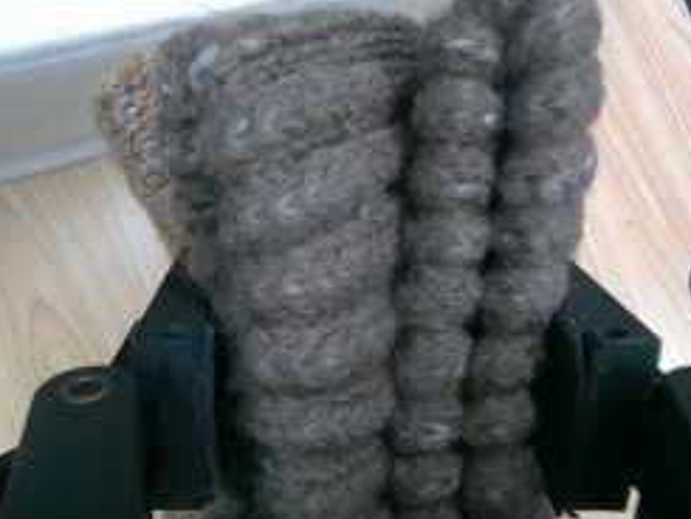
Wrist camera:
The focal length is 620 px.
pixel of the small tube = No small tube in view
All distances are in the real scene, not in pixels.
point (252, 210) to point (46, 294) straight line = 22.8cm
point-to-point distance the folded brown knitted sock at (382, 272)–point (633, 365) = 3.2cm
point (568, 359) z distance from camera = 7.7cm
